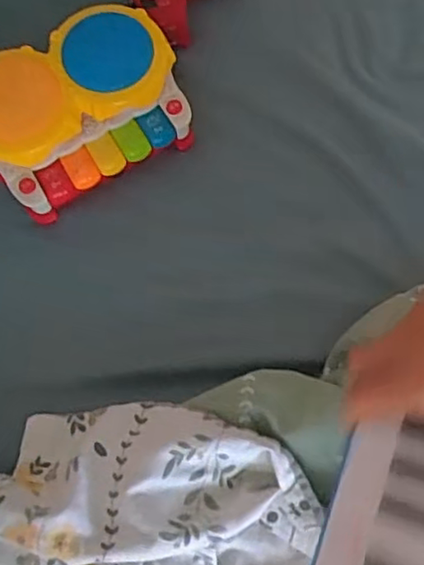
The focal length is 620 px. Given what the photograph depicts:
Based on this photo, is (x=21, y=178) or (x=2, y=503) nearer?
(x=2, y=503)

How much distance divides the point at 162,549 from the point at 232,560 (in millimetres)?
85

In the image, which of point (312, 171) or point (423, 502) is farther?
point (312, 171)

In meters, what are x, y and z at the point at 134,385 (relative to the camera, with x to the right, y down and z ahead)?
(-0.068, 0.090, 0.562)

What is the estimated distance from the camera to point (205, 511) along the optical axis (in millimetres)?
495

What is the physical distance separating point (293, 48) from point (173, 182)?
19.2 centimetres

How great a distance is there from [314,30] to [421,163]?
0.18 meters

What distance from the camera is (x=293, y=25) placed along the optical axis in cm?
64.1

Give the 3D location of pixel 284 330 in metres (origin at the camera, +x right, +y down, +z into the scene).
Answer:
(0.067, 0.043, 0.578)

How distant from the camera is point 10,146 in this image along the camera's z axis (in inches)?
21.64

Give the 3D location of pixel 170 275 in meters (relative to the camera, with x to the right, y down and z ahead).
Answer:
(-0.038, -0.007, 0.582)

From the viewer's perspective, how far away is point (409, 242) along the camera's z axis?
58.6cm

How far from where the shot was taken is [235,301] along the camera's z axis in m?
0.58

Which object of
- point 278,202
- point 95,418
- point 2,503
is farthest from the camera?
point 278,202

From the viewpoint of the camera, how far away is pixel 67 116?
0.55 meters

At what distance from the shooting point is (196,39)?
637mm

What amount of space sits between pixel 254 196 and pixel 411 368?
0.959ft

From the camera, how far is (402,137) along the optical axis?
2.023ft

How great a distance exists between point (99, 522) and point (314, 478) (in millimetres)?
171

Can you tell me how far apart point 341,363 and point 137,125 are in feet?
0.94

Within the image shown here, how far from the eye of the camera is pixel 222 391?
1.717 feet

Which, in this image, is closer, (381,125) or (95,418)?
(95,418)

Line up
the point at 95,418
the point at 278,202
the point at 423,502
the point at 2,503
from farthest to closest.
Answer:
the point at 278,202 > the point at 95,418 > the point at 2,503 > the point at 423,502
